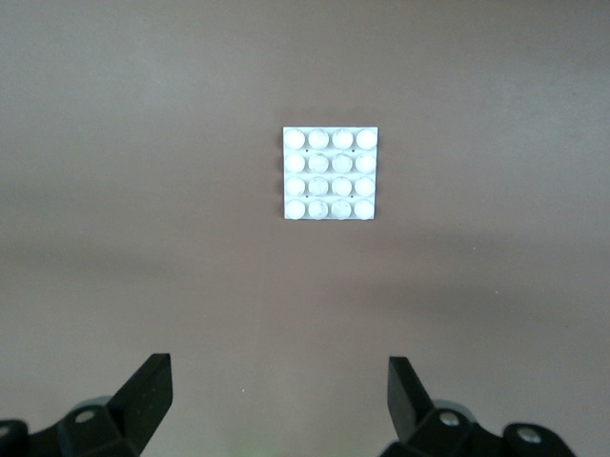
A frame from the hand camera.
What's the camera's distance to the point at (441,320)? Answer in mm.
564 millimetres
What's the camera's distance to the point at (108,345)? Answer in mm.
590 millimetres
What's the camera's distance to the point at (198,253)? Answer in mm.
551 millimetres
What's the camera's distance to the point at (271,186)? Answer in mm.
526 millimetres
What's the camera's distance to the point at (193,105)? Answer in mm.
502 millimetres
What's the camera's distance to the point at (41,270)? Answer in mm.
563 millimetres
